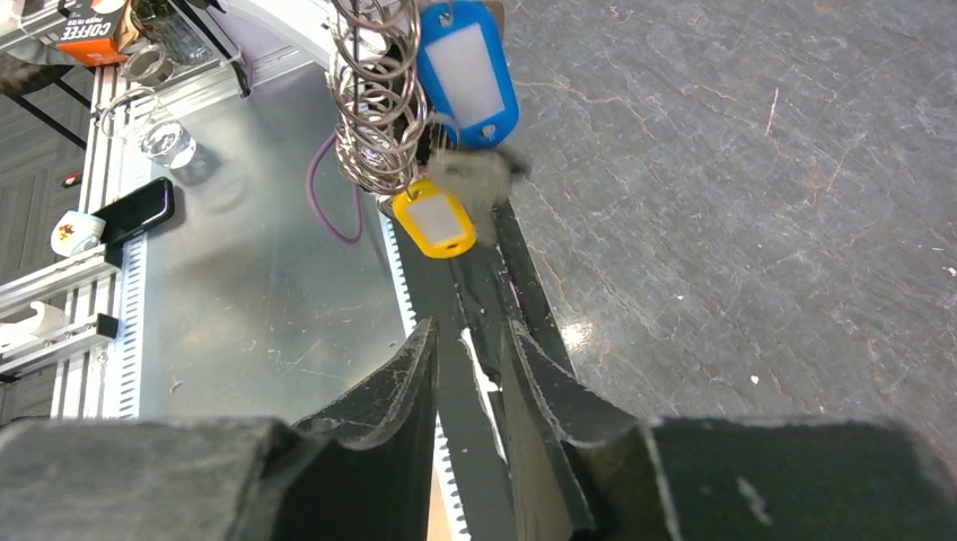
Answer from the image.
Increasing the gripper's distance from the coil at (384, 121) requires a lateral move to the right.
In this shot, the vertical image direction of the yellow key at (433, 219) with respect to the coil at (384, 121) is down.
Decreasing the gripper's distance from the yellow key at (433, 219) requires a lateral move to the left.
